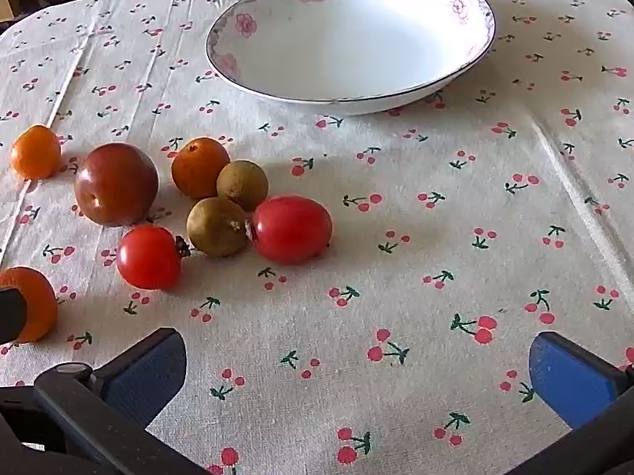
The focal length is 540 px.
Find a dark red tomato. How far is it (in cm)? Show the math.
Location: (289, 225)
Edges: (252, 229), (331, 229)
Apparent size = 331 - 252 = 79 px
Actual size ≈ 3.4 cm
Distance = focal length × actual size / apparent size = 540 × 3.4 / 79 = 23.2 cm
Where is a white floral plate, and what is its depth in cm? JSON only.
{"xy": [362, 38], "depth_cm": 36.1}
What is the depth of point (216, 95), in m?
0.336
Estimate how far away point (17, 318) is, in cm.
15.5
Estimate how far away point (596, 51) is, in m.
0.345
